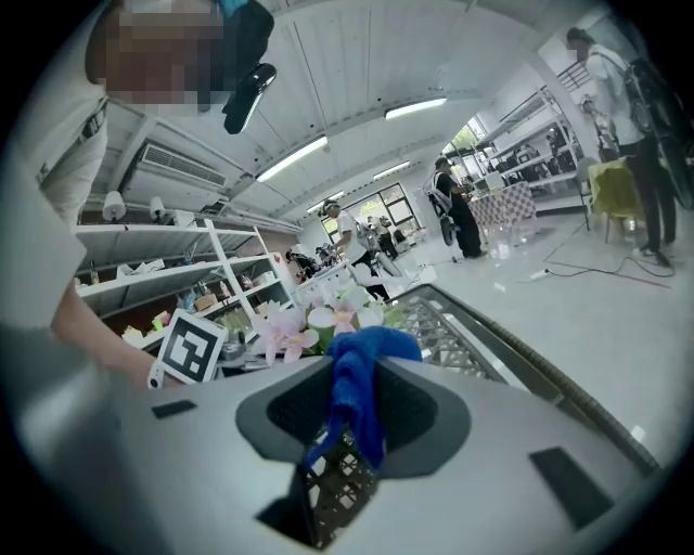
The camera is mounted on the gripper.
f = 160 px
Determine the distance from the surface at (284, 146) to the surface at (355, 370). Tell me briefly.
It comes to 10.0 feet.
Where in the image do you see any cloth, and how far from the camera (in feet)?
(358, 381), 0.3 feet
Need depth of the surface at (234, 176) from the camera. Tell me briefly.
Roughly 6.7 feet.
